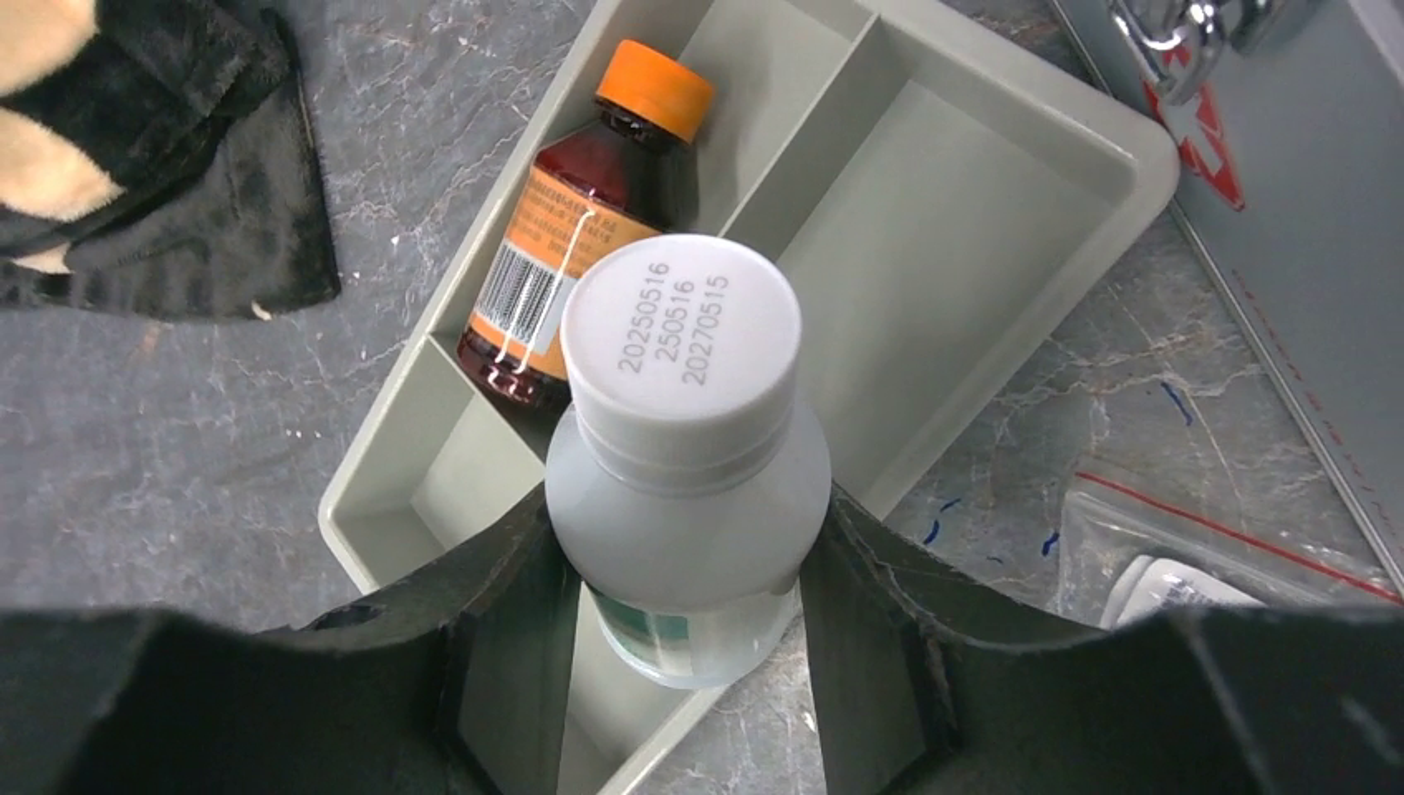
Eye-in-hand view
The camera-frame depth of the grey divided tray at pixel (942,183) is 18.2 cm.
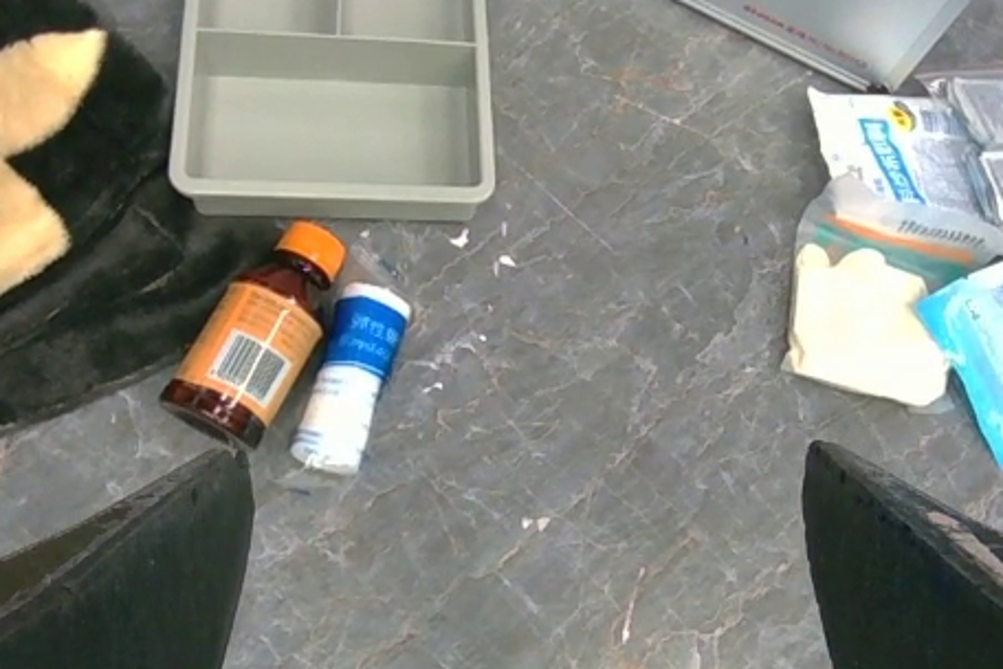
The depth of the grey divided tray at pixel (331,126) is 47.4 cm.
